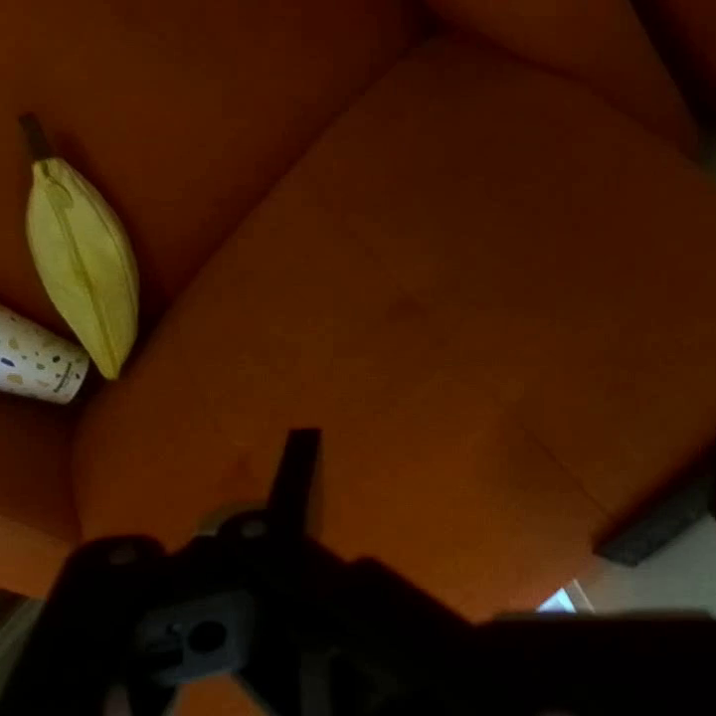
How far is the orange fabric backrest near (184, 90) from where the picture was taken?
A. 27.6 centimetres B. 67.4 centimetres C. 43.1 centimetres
B.
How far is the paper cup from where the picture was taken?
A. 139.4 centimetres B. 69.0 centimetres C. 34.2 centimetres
B.
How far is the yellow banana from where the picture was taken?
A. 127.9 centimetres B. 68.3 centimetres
B.
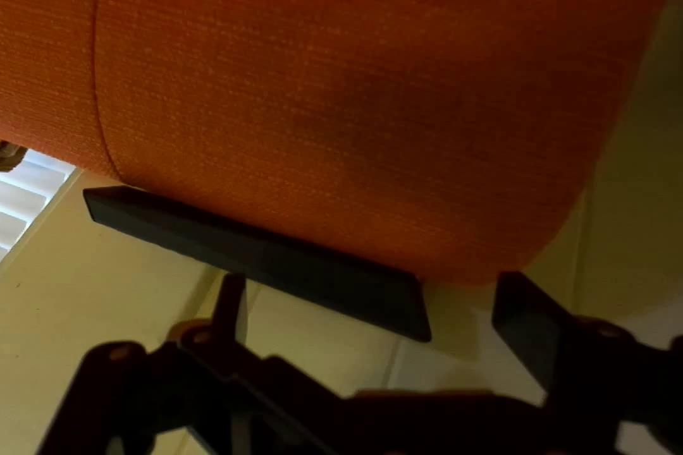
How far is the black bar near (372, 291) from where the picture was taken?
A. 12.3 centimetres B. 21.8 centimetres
B.
